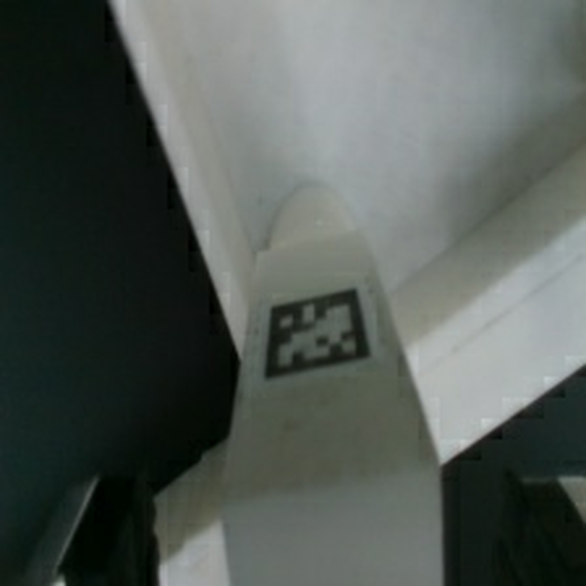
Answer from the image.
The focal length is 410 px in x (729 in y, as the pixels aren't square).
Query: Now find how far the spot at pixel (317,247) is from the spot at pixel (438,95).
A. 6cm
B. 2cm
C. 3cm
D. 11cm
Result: A
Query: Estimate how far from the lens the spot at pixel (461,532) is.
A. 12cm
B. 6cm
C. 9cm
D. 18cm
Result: D
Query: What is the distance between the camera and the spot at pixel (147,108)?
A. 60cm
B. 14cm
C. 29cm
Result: B
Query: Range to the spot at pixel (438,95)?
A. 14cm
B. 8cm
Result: A
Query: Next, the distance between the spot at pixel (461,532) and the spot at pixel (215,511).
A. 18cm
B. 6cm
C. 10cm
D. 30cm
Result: C
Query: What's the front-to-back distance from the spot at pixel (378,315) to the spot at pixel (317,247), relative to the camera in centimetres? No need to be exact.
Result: 3cm
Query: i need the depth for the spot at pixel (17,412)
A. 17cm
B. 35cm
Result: A
